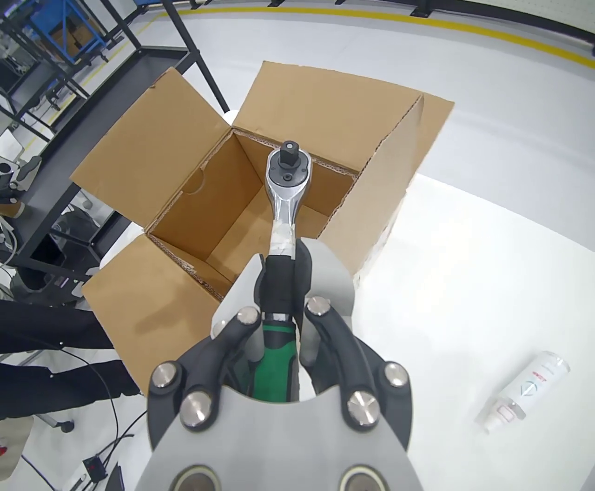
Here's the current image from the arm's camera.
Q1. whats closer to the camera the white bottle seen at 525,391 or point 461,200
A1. That's the white bottle seen at 525,391.

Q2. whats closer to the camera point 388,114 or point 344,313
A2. That's point 344,313.

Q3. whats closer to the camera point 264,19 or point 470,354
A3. That's point 470,354.

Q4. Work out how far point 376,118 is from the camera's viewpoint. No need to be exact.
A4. Roughly 12 inches.

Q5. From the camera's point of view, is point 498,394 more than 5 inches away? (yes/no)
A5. Yes

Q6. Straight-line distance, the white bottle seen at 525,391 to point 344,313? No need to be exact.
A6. Around 14 inches.

